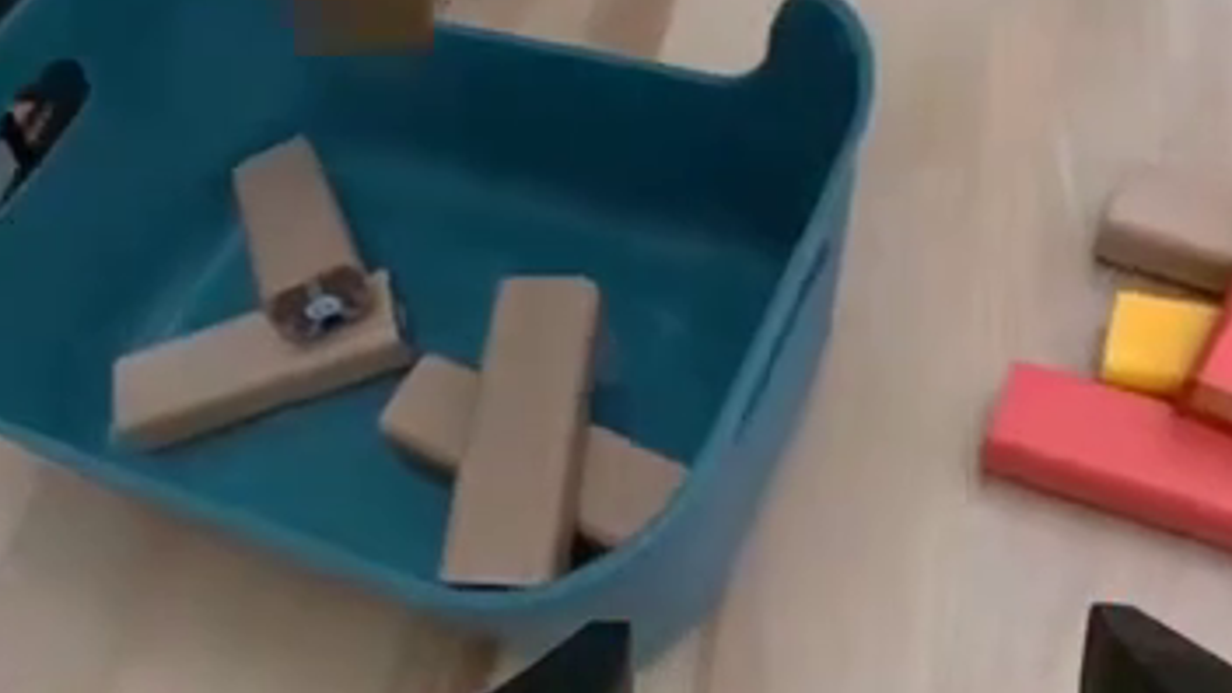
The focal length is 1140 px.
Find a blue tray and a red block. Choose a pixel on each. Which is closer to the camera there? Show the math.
Blue tray: pixel (526, 159), depth ≈ 29.9 cm
Red block: pixel (1086, 442), depth ≈ 23.9 cm
Depths: 23.9 < 29.9
Closer to the camera: red block
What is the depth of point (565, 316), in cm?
26.0
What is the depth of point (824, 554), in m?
0.252
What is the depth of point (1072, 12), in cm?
31.4
